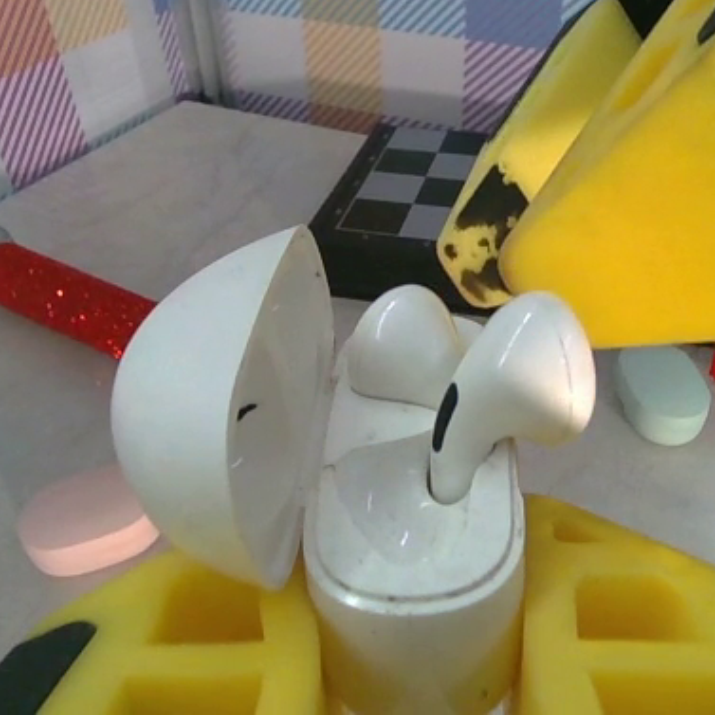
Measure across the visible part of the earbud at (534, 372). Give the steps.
True size ≈ 1.6 cm
Edge pixels: (434, 428), (589, 343)
Apparent size = √((589 - 434)² + (428 - 343)²) = 177 px
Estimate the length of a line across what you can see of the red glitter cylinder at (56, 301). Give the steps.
True size ≈ 3.7 cm
Edge pixels: (45, 327), (72, 268)
Apparent size = √((72 - 45)² + (327 - 268)²) = 65 px
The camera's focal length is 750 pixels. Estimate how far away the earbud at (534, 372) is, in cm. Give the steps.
Distance from the camera = focal length · true size / apparent size = 750 · 1.6 / 177 = 6.8 cm
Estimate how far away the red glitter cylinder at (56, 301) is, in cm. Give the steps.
Distance from the camera = focal length · true size / apparent size = 750 · 3.7 / 65 = 42.7 cm
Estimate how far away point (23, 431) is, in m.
0.390
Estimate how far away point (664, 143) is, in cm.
7.5
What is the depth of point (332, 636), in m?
0.063
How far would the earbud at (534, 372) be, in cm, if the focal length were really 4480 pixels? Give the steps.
Distance from the camera = focal length · true size / apparent size = 4480 · 1.6 / 177 = 40.5 cm
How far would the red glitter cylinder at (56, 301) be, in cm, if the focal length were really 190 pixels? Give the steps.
Distance from the camera = focal length · true size / apparent size = 190 · 3.7 / 65 = 10.8 cm
